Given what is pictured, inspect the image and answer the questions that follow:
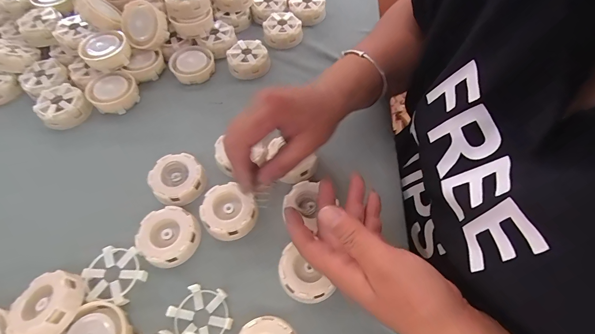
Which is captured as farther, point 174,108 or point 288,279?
point 174,108

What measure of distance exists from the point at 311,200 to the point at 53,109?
14.03 inches

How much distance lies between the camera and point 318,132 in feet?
0.942

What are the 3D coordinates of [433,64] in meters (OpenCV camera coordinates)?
(0.147, -0.111, 0.335)

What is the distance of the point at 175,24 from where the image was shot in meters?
0.447

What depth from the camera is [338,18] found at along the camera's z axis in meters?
0.527

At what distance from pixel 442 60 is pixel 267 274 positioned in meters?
0.286

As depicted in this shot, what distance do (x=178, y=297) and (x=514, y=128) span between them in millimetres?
333

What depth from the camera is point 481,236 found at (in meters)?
0.234

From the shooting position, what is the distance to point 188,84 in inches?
17.93

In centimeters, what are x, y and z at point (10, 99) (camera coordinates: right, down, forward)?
(-39.9, -9.4, 43.2)

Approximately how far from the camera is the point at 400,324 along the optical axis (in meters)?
0.203

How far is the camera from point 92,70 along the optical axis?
42.8 cm

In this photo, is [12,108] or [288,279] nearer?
[288,279]

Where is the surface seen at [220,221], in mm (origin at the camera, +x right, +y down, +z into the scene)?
(-83, 59, 335)

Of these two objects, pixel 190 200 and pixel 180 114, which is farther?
pixel 180 114

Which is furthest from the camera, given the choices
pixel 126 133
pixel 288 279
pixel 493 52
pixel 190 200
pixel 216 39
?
pixel 216 39

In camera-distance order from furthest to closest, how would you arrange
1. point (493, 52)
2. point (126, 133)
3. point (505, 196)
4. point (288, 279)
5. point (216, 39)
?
1. point (216, 39)
2. point (126, 133)
3. point (288, 279)
4. point (493, 52)
5. point (505, 196)

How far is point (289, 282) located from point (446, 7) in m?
0.308

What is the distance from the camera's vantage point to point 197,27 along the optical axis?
0.456m

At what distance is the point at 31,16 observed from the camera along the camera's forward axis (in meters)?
0.438

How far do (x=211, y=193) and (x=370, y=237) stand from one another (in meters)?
0.200

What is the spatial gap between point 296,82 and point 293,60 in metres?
0.042
